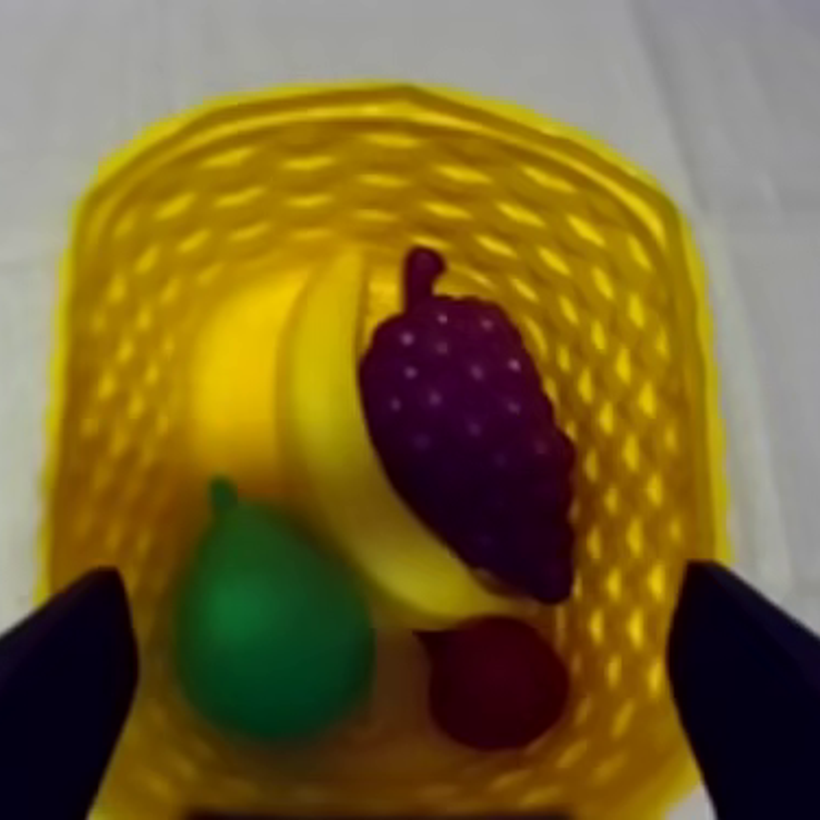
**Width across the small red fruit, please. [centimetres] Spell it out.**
Five centimetres

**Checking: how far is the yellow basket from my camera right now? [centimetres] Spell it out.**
Twenty-five centimetres

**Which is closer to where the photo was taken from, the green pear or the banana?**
The green pear

